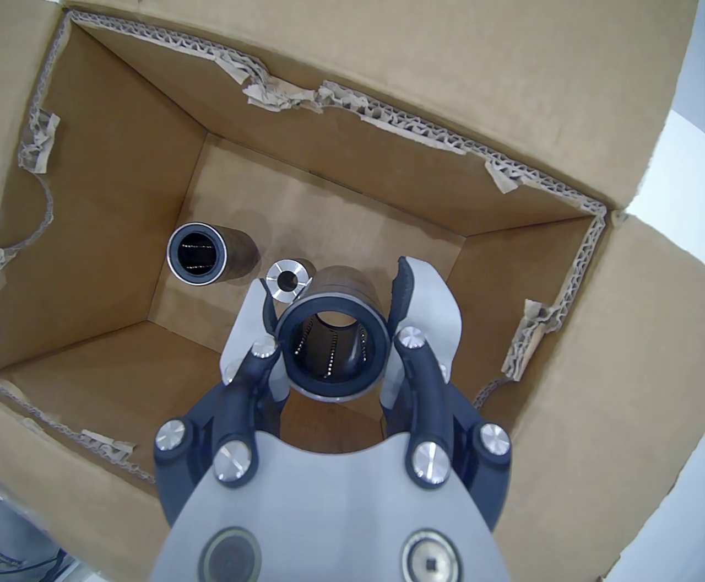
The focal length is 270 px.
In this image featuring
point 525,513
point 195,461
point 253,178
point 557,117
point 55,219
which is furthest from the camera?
point 253,178

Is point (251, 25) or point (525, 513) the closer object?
point (251, 25)

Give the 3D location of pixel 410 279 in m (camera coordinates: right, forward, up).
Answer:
(0.026, 0.101, 0.000)

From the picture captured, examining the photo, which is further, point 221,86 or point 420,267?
point 221,86

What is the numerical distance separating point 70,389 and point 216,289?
0.464ft

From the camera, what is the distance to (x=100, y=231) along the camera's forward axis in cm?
19.6

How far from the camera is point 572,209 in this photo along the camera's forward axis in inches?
4.55

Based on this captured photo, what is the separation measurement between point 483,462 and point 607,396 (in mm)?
112

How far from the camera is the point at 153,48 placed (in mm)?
124

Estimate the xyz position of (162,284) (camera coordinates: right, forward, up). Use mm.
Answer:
(-197, 284, -5)

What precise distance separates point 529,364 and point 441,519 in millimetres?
109

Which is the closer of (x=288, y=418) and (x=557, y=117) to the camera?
(x=557, y=117)

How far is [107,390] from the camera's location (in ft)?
0.59

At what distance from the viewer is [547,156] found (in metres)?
0.10

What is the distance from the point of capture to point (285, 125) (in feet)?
0.55

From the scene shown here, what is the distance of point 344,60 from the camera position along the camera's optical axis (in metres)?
0.11

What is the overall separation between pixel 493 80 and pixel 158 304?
0.34 metres

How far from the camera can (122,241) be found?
220 millimetres

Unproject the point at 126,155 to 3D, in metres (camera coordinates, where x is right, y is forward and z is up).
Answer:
(-0.163, 0.191, 0.095)

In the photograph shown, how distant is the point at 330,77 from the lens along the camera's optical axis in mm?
111

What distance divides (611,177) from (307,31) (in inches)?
5.73

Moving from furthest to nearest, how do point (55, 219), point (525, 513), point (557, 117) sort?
point (55, 219) → point (525, 513) → point (557, 117)

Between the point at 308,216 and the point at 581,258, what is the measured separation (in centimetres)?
21.8
